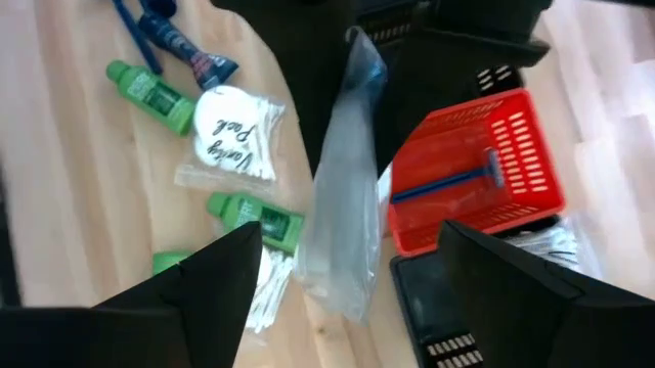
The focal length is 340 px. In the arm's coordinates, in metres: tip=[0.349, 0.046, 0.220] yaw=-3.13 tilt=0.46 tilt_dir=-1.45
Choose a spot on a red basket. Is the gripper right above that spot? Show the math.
Red basket: at (522, 194)
Going straight down, the gripper lands at: (358, 240)
Gap right in the picture ≈ 0.169 m
Gap up in the picture ≈ 0.029 m
Picture right, in the arm's axes = (cos(yaw), sin(yaw)) = (cos(-3.13), sin(-3.13)) = (-1.000, -0.012)
Picture up, in the arm's axes = (-sin(yaw), cos(yaw)) = (0.012, -1.000)
Move = gap right · picture right + gap up · picture up = 0.169 · (-1.000, -0.012) + 0.029 · (0.012, -1.000) = (-0.169, -0.031) m
New position = tip + move = (0.349, 0.046) + (-0.169, -0.031) = (0.180, 0.015) m
Distance to move = √((-0.169)² + (-0.031)²) = 0.172 m
Lined up (within 0.02 m)? 0.172 ≥ 0.02, so no
